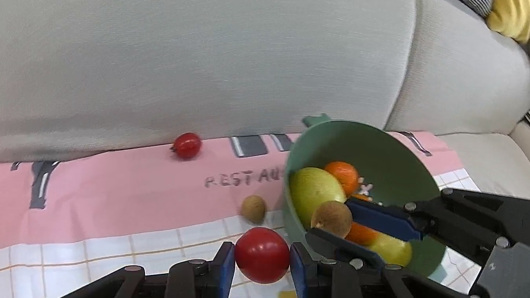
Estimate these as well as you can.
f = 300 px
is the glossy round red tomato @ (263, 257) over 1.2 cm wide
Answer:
Yes.
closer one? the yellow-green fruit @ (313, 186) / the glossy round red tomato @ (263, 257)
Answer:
Of the yellow-green fruit @ (313, 186) and the glossy round red tomato @ (263, 257), the camera is closer to the glossy round red tomato.
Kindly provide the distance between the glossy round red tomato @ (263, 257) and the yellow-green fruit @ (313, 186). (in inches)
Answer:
The glossy round red tomato @ (263, 257) and the yellow-green fruit @ (313, 186) are 5.9 in apart.
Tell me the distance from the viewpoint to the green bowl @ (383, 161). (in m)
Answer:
The estimated depth of the green bowl @ (383, 161) from the camera is 0.333 m.
